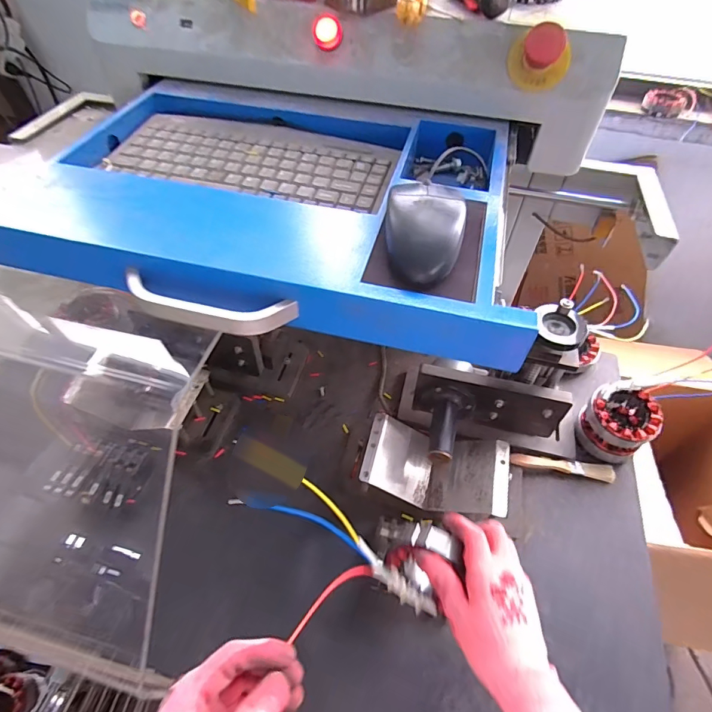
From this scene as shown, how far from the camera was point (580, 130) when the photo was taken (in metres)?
0.452

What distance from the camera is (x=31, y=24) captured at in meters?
1.318

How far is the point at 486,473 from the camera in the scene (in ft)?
1.773

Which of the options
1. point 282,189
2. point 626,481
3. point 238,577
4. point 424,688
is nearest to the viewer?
point 282,189

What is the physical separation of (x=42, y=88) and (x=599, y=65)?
176.9 cm

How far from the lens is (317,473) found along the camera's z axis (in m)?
0.590

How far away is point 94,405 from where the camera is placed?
24.02 inches

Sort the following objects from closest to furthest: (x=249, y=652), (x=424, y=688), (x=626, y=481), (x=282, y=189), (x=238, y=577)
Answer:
1. (x=249, y=652)
2. (x=282, y=189)
3. (x=424, y=688)
4. (x=238, y=577)
5. (x=626, y=481)

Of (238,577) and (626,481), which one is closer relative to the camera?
(238,577)

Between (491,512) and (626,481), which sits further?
(626,481)

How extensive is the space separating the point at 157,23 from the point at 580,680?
87.3 centimetres

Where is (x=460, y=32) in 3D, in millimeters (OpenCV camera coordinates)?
(108, -332, 437)

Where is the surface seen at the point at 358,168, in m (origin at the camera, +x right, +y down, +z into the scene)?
(0.003, -0.190, 0.431)

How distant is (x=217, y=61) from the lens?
48.7 cm

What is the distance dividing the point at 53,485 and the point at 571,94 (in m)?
0.748

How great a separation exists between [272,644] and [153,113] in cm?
54.3

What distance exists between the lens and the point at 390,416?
59.2cm

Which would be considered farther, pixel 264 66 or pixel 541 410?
pixel 541 410

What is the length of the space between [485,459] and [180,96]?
572 millimetres

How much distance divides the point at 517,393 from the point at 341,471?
0.255m

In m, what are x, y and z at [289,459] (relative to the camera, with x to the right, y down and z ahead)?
(-0.095, 0.148, 0.609)

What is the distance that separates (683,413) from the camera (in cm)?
115.2

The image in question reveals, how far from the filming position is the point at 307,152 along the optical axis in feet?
1.468
